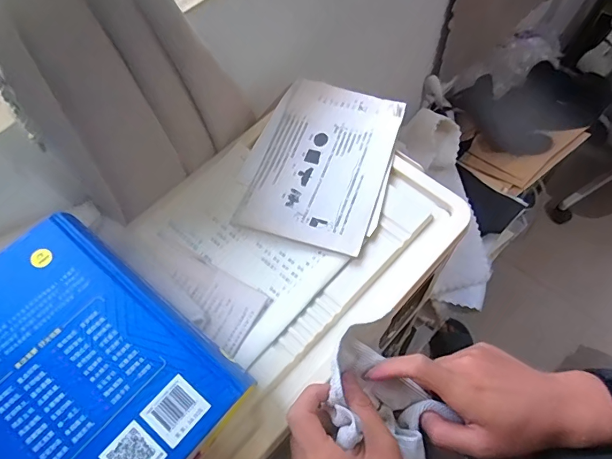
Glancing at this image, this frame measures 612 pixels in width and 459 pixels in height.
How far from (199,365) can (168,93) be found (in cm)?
22.8

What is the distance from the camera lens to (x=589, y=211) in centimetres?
156.8

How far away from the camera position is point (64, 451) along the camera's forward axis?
0.965ft

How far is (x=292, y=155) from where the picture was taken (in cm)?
48.9

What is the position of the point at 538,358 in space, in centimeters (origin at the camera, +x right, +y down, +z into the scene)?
(85.6, 47.4, 155.4)

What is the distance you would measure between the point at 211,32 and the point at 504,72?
0.689m

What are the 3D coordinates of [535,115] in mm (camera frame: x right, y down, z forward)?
(562, -280, 1040)

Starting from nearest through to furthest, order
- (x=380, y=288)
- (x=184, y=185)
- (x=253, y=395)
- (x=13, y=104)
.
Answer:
(x=13, y=104) → (x=253, y=395) → (x=380, y=288) → (x=184, y=185)

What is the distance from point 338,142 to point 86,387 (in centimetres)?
34.4

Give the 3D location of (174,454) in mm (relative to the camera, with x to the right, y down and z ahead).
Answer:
(-93, 159, 301)

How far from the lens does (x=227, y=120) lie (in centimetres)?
45.8

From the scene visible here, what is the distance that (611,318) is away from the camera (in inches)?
58.79

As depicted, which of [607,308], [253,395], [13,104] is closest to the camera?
[13,104]

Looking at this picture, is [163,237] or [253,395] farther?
[163,237]

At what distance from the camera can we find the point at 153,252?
436 millimetres

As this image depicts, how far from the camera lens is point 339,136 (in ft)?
1.631

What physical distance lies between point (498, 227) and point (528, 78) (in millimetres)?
516

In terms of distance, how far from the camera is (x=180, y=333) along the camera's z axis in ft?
1.095

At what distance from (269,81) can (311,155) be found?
1.776 ft

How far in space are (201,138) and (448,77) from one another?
76.7 centimetres

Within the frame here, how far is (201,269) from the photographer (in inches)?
16.97

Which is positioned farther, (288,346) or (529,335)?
(529,335)
